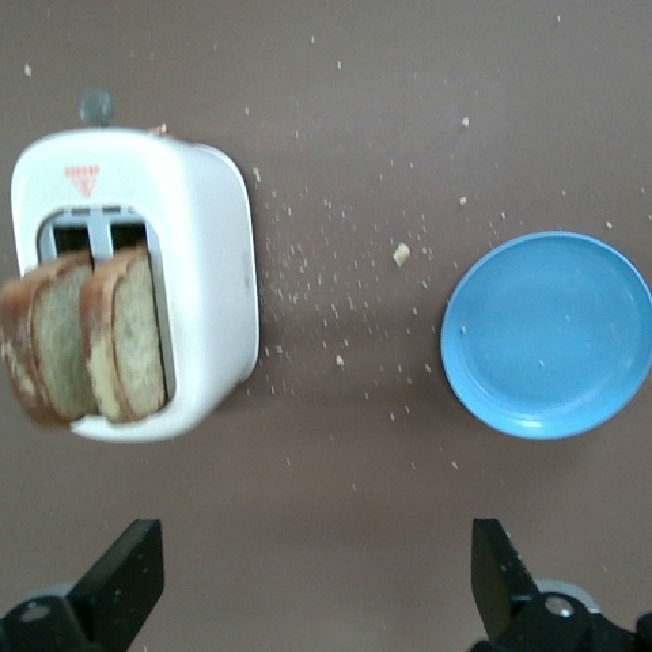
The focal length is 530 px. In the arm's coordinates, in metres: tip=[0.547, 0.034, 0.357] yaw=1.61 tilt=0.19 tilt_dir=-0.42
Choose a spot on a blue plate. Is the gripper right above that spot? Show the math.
Blue plate: at (549, 336)
Spot straight below the gripper: (372, 301)
Gap right in the image ≈ 0.171 m
Gap up in the image ≈ -0.034 m
Image right, in the arm's axes = (cos(yaw), sin(yaw)) = (cos(1.61), sin(1.61)) = (-0.039, 0.999)
Image up, in the arm's axes = (-sin(yaw), cos(yaw)) = (-0.999, -0.039)
Move = gap right * image right + gap up * image up = 0.171 * (-0.039, 0.999) + (-0.034) * (-0.999, -0.039) = (0.027, 0.172) m
Goal = tip + move = (0.547, 0.034) + (0.027, 0.172) = (0.574, 0.206) m
Length of the move = sqrt(0.027^2 + 0.172^2) = 0.174 m
Lined up (within 0.02 m)? 0.174 >= 0.02, so no
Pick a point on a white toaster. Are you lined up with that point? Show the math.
White toaster: at (205, 292)
Spot straight below the gripper: (372, 301)
Gap right in the image ≈ -0.112 m
Gap up in the image ≈ 0.036 m
Image right, in the arm's axes = (cos(yaw), sin(yaw)) = (cos(1.61), sin(1.61)) = (-0.039, 0.999)
Image up, in the arm's axes = (-sin(yaw), cos(yaw)) = (-0.999, -0.039)
Move = gap right * image right + gap up * image up = -0.112 * (-0.039, 0.999) + 0.036 * (-0.999, -0.039) = (-0.032, -0.113) m
Goal = tip + move = (0.547, 0.034) + (-0.032, -0.113) = (0.515, -0.079) m
Length of the move = sqrt((-0.032)^2 + (-0.113)^2) = 0.117 m
Lined up (within 0.02 m)? 0.117 >= 0.02, so no
